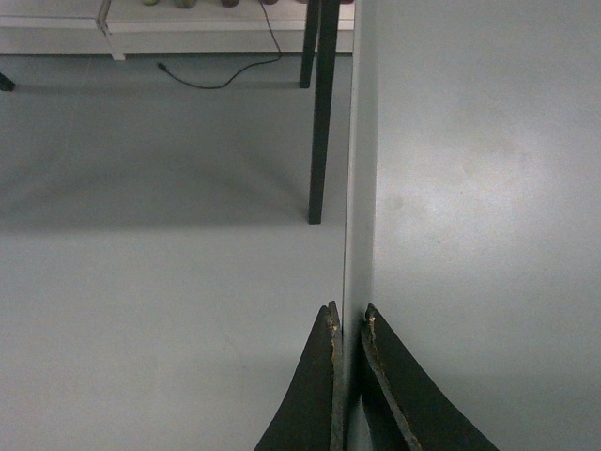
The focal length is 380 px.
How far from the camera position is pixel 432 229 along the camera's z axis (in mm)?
110

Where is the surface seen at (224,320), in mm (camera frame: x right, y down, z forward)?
(-208, 216, 936)

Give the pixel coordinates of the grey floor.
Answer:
[159, 281]

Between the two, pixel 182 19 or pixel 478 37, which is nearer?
pixel 478 37

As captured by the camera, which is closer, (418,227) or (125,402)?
(418,227)

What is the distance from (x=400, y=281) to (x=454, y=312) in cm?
1.7

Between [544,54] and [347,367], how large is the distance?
0.399ft

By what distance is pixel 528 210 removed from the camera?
0.115 m

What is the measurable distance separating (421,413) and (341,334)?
2.4 cm

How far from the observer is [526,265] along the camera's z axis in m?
0.111

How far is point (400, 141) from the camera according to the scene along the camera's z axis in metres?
0.118

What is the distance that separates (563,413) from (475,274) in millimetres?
41

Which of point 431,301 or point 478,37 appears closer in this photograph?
point 431,301

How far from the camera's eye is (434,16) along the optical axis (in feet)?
0.423

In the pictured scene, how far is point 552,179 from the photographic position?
0.118 metres

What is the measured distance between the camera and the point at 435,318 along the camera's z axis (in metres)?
0.104

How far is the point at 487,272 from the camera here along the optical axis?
0.358ft

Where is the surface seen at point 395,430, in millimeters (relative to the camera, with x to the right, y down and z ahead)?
(16, 36, 69)
